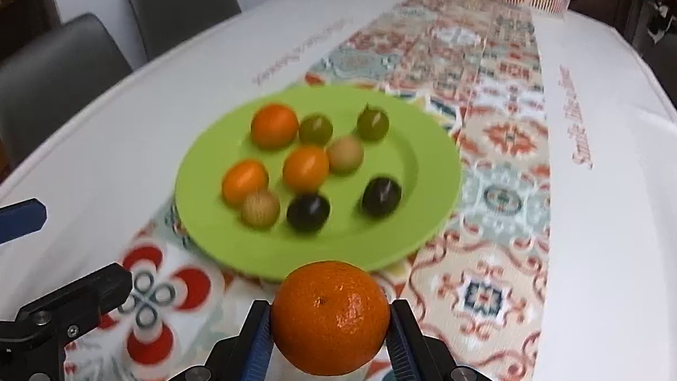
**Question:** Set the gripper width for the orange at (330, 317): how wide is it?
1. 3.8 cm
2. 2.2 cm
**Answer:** 1

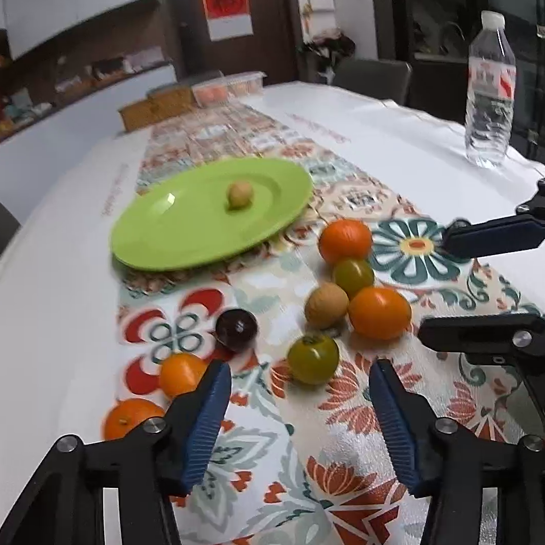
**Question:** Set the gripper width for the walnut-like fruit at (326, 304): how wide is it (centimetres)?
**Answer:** 2.8 cm.

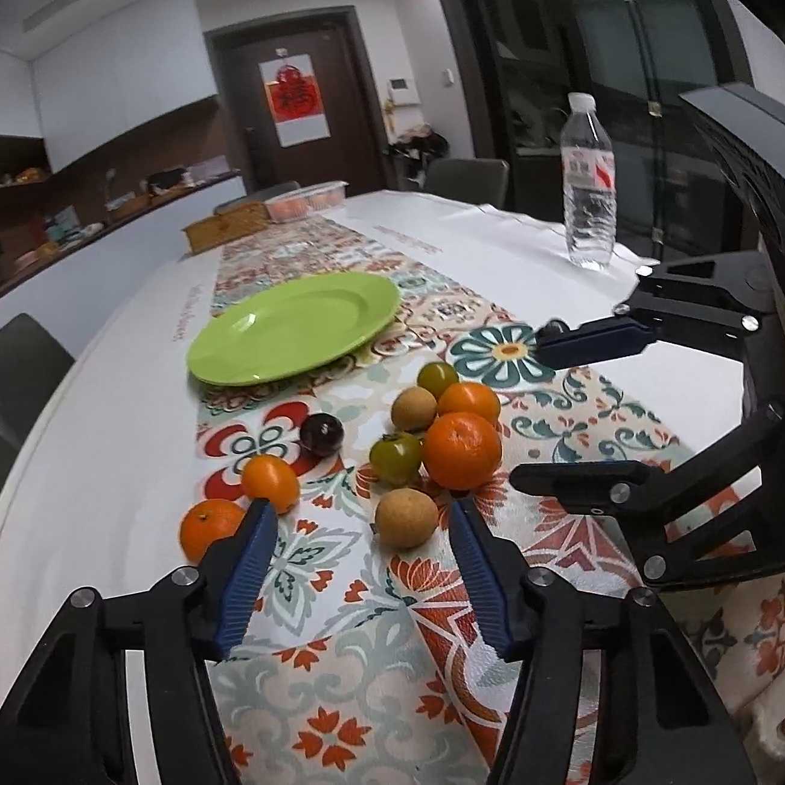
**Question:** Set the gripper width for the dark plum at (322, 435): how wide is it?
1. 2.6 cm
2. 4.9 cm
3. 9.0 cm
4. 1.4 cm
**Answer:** 1

